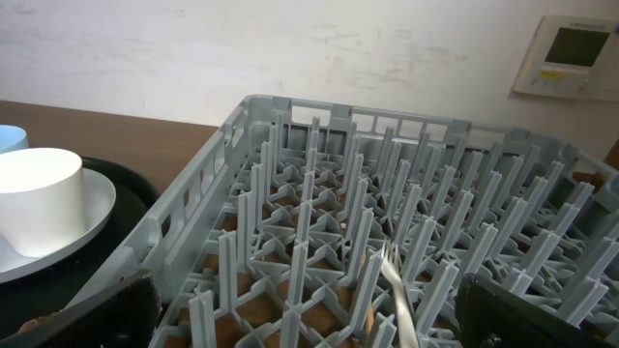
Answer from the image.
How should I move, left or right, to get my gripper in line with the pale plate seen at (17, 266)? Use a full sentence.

The lateral correction needed for the pale plate seen at (17, 266) is to the left.

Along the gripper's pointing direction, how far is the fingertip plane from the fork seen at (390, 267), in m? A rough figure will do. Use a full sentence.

The approach depth from the fingertips to the fork seen at (390, 267) is about 0.17 m.

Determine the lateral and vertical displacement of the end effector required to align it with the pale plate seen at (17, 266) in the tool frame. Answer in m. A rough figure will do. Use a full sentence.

Aligning the claw with the pale plate seen at (17, 266) in the gripper frame takes 0.24 m left and 0.11 m down.

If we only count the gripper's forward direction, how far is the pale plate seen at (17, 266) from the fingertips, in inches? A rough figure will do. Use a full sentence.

Along the tool axis, the pale plate seen at (17, 266) sits beyond the tool tip by 5 in.

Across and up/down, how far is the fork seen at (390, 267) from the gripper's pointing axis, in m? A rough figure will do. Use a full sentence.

To center the fork seen at (390, 267) on the tool axis, the gripper moves 0.08 m right and 0.14 m down.

